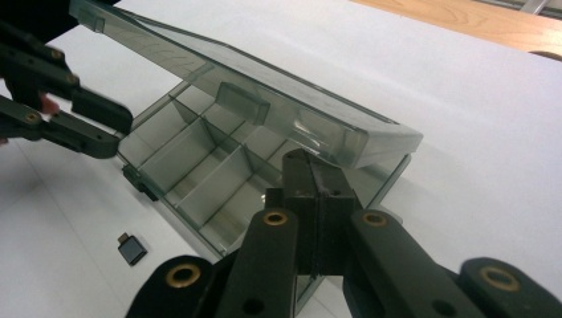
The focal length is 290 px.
Would a 0.04 meters slot accommodate the adapter at x=133, y=251 widthwise?
=> Yes.
